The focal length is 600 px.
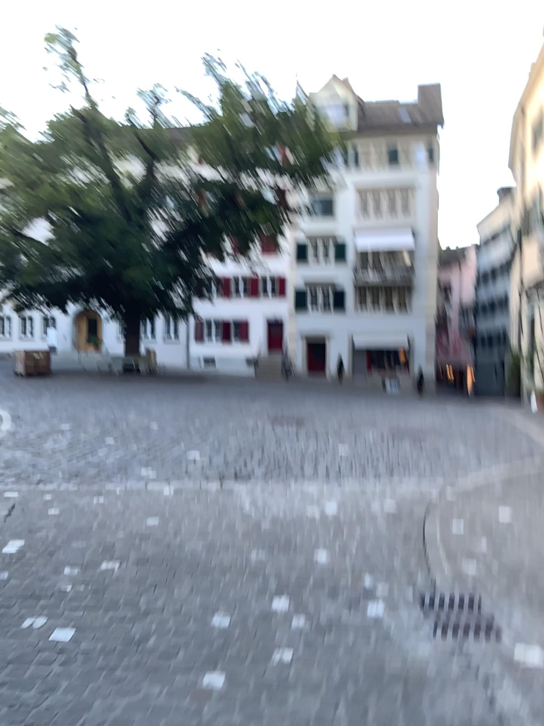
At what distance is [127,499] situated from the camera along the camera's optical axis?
4977 mm

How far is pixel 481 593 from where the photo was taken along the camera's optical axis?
3.33m

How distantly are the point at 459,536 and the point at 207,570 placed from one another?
1.76 metres

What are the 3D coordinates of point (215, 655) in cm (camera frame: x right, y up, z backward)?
(-24, -131, -264)

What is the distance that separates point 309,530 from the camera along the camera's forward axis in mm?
4312

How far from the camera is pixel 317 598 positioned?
325 cm

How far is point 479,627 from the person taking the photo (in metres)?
2.96

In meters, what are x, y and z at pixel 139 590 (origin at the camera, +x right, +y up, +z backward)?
(-0.72, -1.28, -3.29)

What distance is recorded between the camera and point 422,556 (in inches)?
152

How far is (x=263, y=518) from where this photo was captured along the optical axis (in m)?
4.55

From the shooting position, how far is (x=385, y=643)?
2.78 meters

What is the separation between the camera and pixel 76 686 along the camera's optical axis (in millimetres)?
2377

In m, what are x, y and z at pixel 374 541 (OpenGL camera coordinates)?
(0.70, -1.26, -4.09)

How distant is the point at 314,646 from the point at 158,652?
695 millimetres

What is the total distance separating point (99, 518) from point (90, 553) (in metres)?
0.68
